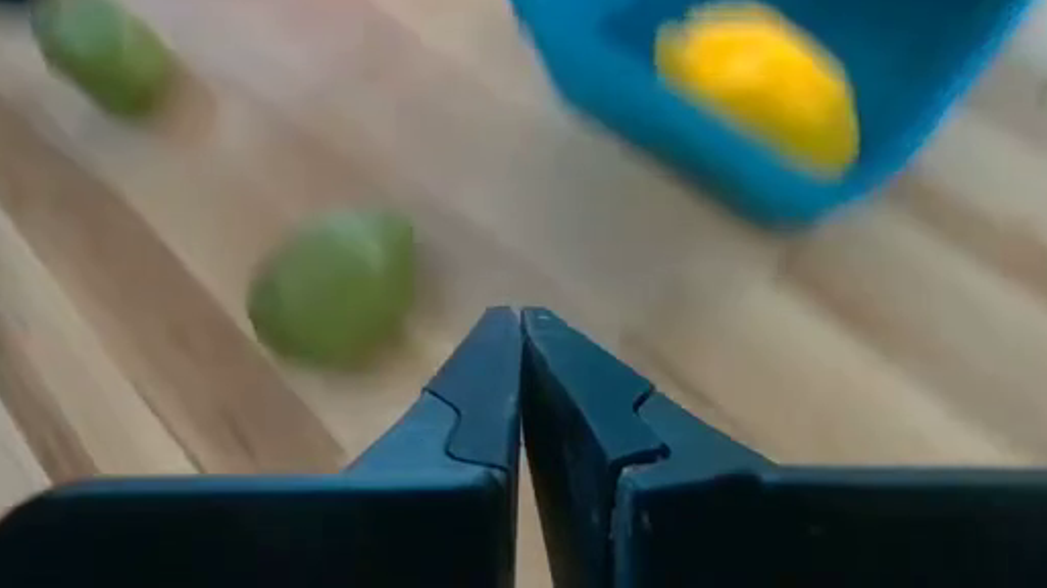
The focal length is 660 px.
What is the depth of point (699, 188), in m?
0.22
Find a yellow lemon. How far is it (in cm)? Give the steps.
Location: (754, 70)
Endpoints: (683, 24), (858, 132)
Apparent span = sqrt((858 - 683)^2 + (132 - 24)^2) = 206 px
Physical span: about 6.1 cm
Distance = focal length * physical span / apparent span = 660 * 6.1 / 206 = 19.5 cm
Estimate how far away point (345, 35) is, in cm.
28.5
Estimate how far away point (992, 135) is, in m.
0.21
